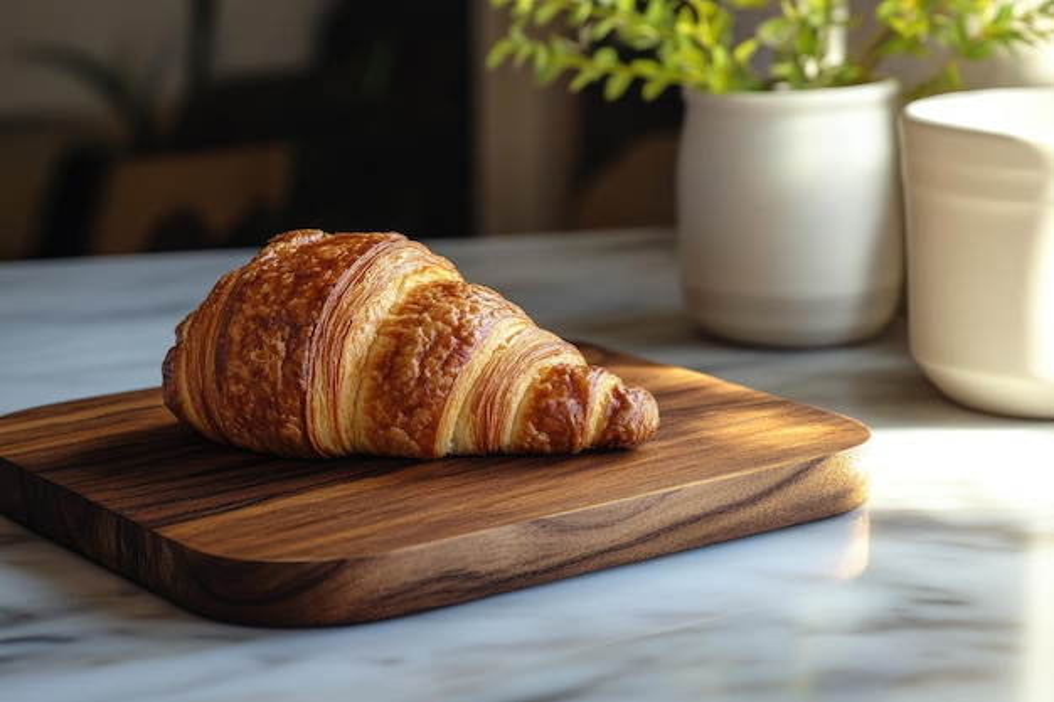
The length of the croissant at (384, 361) is about 15.5 cm.
Physically, the ceramic planter rim at (797, 95) is about 8.3 cm in length.
The white ceramic pot at (792, 214) is at a depth of 102.1 cm.
The real-world width of the croissant at (384, 361) is close to 7.0 cm.
From the viewpoint of this photo, the croissant at (384, 361) is 83.6 cm away.
From the image, the width of the white ceramic pot at (792, 214) is estimated at 10.0 cm.
The camera is separated from the ceramic planter rim at (797, 95) by 101.3 cm.
